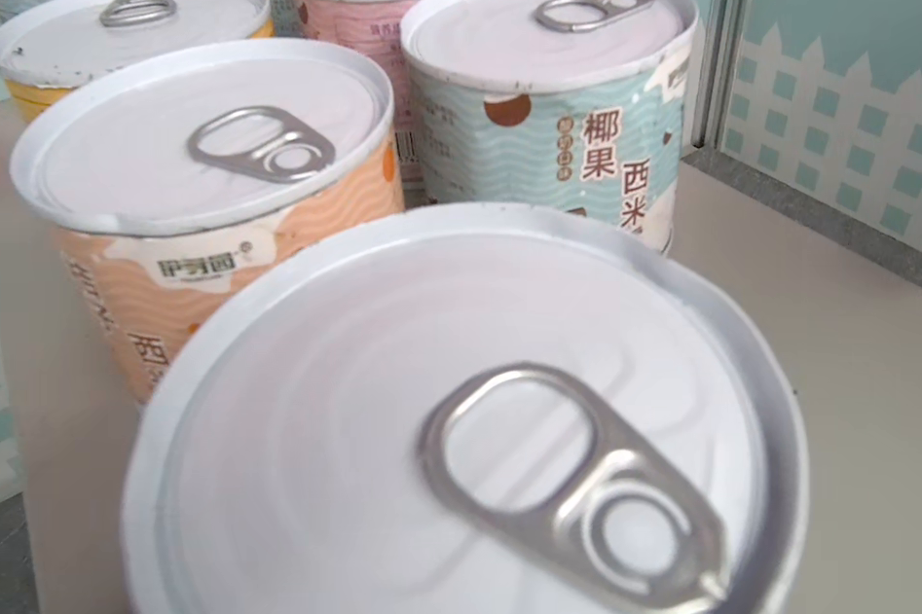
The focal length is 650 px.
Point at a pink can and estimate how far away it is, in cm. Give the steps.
Position in the image: (461, 490)
Opposite edges: (125, 545), (800, 545)
Apparent span = 800 - 125 = 675 px
Physical span: about 6.8 cm
Distance from the camera = focal length * physical span / apparent span = 650 * 6.8 / 675 = 6.5 cm
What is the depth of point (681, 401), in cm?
7.6
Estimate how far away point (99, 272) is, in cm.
11.8
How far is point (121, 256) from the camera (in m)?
0.113
